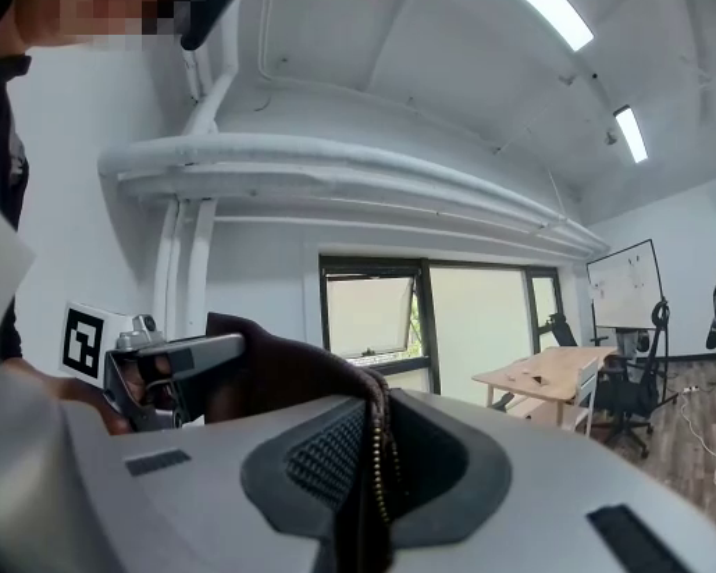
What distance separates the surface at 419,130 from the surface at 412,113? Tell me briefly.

As the crow flies, the surface at 419,130 to the surface at 412,113 is 20.0 centimetres.

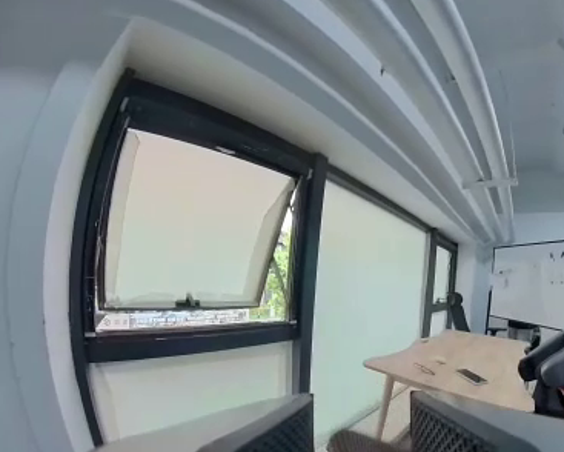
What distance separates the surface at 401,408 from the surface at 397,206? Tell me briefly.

As the crow flies, the surface at 401,408 to the surface at 397,206 is 177.3 centimetres.

